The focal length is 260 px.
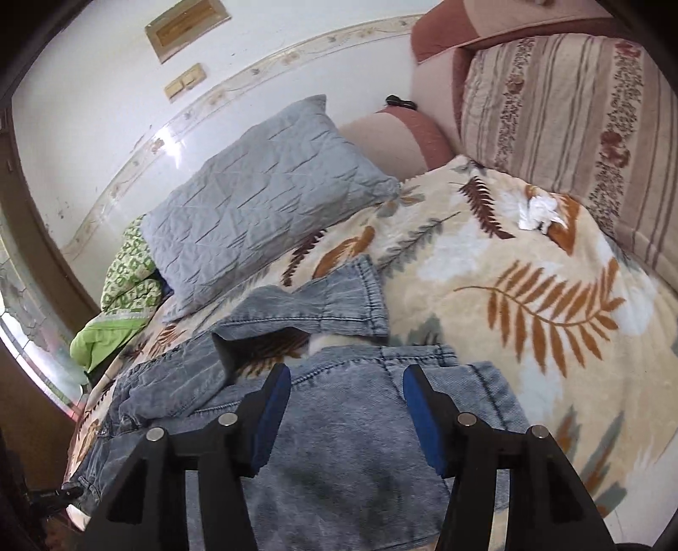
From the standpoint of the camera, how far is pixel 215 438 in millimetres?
67

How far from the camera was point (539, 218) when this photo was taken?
10.03 inches

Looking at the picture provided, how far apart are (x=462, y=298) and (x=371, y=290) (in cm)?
10.7

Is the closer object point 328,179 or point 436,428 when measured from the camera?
point 436,428

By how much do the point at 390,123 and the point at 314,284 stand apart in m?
0.561

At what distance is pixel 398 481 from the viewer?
0.138 m

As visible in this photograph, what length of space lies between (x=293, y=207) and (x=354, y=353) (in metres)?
0.399

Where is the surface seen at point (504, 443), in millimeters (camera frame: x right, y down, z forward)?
(52, 47, 63)

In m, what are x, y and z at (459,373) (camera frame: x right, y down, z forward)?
(0.078, 0.051, 0.159)

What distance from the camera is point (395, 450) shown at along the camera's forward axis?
15.5 cm

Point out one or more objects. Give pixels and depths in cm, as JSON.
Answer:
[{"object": "pants", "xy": [352, 445], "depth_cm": 17.5}]

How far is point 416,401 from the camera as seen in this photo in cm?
9.7

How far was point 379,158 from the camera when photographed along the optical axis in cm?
62.0

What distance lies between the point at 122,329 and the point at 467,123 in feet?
3.666

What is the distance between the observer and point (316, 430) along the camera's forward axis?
19.3cm

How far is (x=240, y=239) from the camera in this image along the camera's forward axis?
522 millimetres

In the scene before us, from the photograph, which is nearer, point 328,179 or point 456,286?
point 456,286

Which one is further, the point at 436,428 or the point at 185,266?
the point at 185,266
